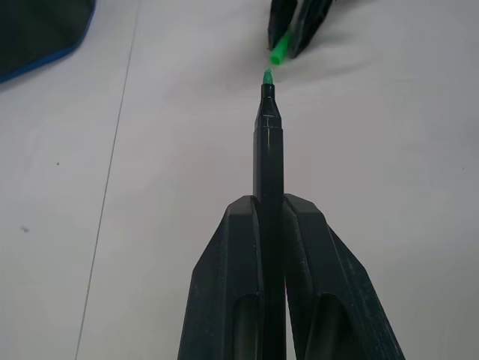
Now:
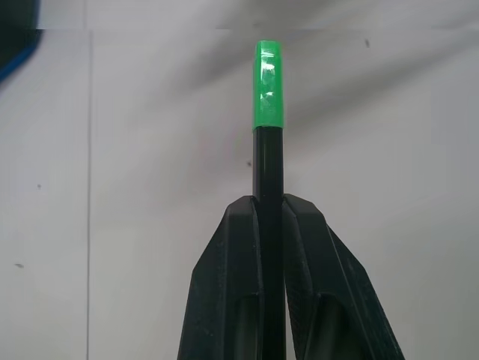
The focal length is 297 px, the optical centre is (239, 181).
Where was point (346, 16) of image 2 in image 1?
[339, 77]
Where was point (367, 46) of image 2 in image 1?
[351, 100]
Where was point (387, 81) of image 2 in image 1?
[361, 127]
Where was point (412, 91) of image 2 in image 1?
[376, 137]
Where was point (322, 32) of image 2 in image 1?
[321, 85]
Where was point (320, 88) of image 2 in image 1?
[313, 123]
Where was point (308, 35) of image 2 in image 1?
[310, 85]
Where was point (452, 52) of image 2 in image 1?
[406, 116]
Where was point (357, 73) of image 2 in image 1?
[341, 118]
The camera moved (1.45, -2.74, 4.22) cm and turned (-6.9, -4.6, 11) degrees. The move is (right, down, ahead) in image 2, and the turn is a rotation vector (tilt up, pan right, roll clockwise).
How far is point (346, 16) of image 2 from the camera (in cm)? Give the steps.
In image 1: (339, 77)
Lens distortion: small
Corrected for the turn = (339, 77) rotated by (6.9, 4.6, -11) degrees = (345, 10)
Disparity in y = 10 - 16 = -6 px, too small to triangulate
Depth by eye ≈ 16.6 cm
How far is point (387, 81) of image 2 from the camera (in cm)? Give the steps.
In image 1: (361, 127)
Lens distortion: small
Corrected for the turn = (361, 127) rotated by (6.9, 4.6, -11) degrees = (377, 60)
Disparity in y = 60 - 81 = -21 px
Pixels from centre = 60 - 181 = -121 px
Depth = (focal length * move down - pixels from centre * move ahead) / disparity = (297 * (-2.74) - (-121) * 4.22) / (-21) = (-813.78 - (-510.62)) / (-21) = -303.16 / (-21) = 14.4 cm
